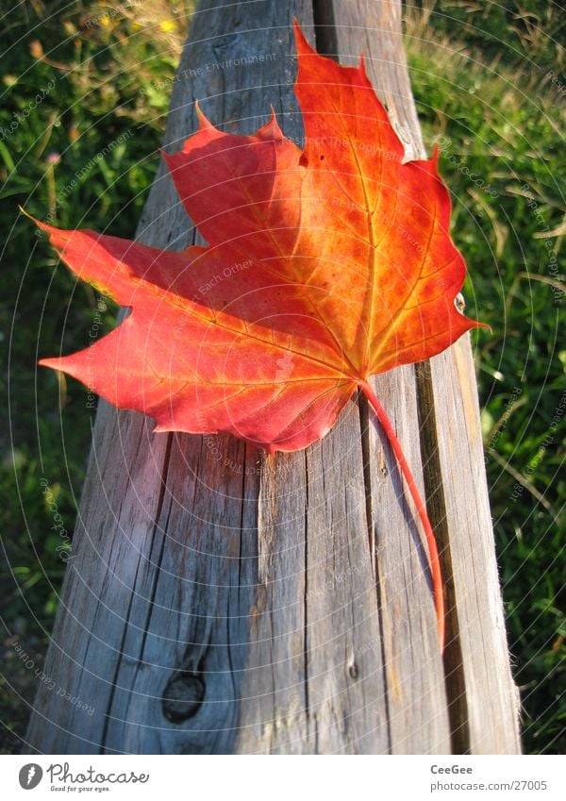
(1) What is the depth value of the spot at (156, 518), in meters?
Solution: 0.344
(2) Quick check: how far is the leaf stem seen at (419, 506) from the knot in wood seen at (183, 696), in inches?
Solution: 3.4
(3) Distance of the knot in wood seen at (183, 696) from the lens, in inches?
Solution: 12.2
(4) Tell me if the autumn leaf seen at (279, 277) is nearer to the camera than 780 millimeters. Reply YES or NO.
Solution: YES
